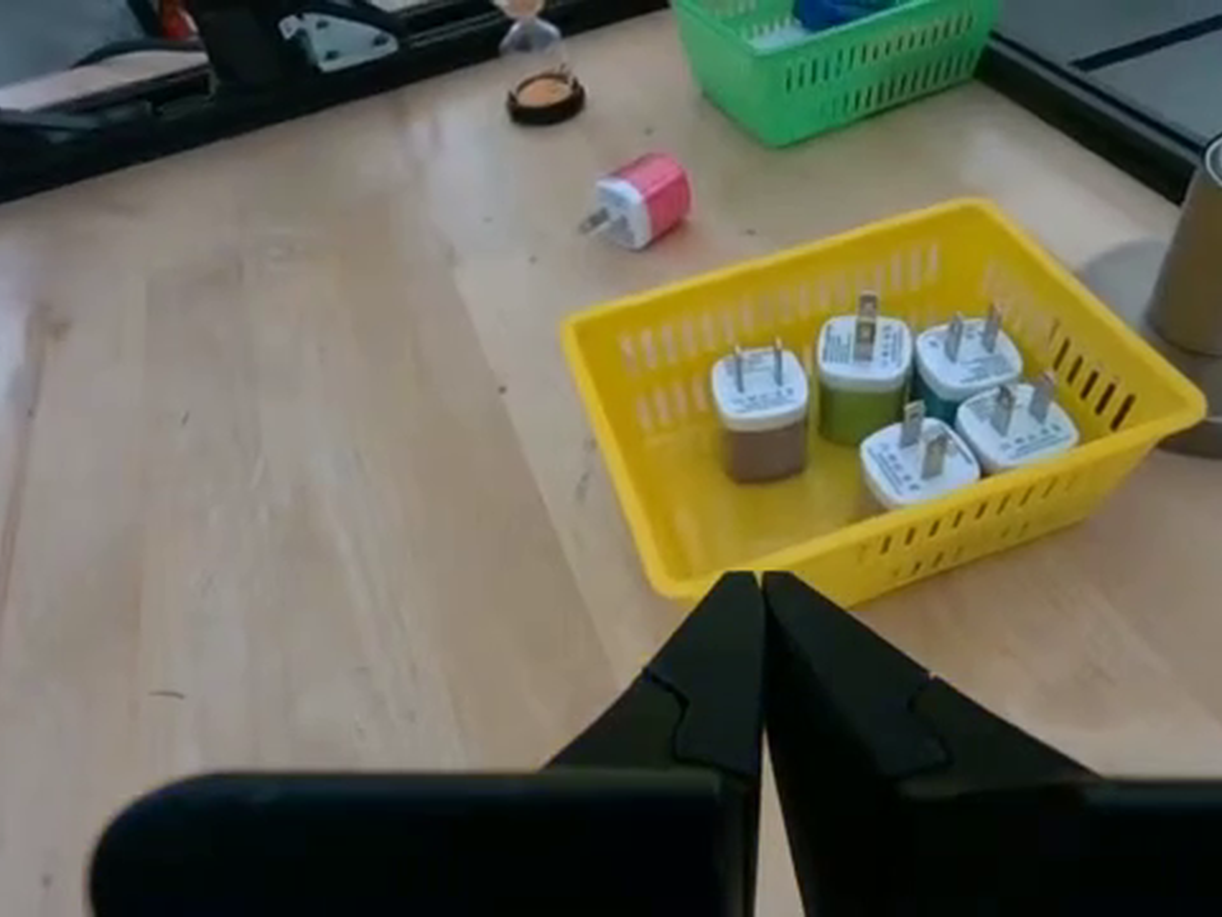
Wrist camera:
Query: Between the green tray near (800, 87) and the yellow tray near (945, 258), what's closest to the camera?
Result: The yellow tray.
